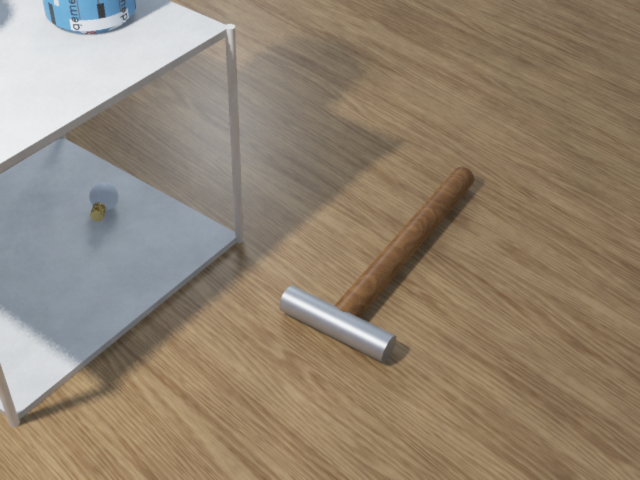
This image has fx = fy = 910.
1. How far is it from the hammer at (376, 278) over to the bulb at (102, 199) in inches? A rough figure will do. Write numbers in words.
eleven inches
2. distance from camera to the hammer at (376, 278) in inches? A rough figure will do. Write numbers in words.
thirty-four inches
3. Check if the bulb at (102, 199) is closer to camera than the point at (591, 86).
yes
